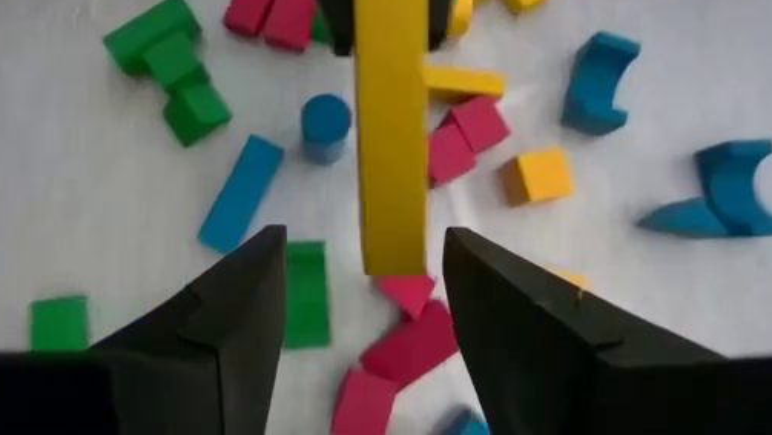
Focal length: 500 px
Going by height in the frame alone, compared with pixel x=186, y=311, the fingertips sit higher.
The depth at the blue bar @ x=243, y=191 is 0.32 m.
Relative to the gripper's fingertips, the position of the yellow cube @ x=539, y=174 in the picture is higher.
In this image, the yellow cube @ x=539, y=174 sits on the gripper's right.
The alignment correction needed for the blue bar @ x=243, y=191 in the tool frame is 0.06 m to the left and 0.08 m down.
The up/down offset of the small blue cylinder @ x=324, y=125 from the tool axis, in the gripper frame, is 0.03 m down.
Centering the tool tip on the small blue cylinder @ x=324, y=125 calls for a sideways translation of 0.01 m to the left.
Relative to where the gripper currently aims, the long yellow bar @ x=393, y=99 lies 0.01 m to the right and 0.03 m up.
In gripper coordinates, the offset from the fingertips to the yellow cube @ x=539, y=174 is 0.12 m to the right, 0.06 m down and 0.19 m forward.
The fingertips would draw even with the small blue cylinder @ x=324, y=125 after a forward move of 0.17 m.
